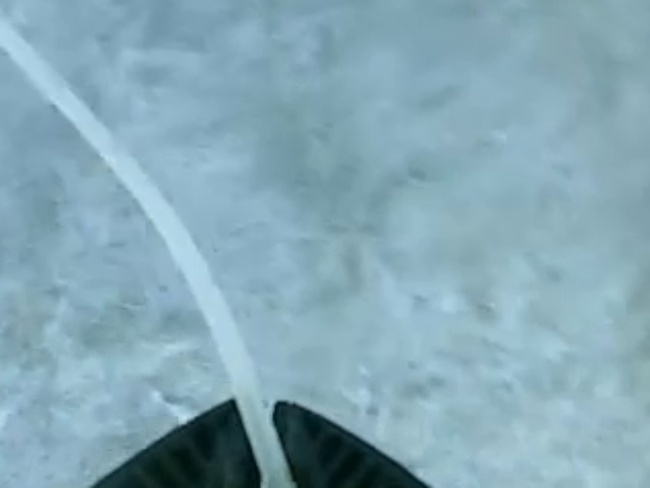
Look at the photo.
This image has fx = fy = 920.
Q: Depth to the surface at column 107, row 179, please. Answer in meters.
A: roughly 0.183 m
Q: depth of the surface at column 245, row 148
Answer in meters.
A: roughly 0.186 m
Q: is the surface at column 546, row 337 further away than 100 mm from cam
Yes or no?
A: yes
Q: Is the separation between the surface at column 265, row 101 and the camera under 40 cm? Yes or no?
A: yes
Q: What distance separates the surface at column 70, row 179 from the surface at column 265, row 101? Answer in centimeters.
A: roughly 4.1 cm
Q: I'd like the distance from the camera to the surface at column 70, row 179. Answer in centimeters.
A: roughly 18.1 cm
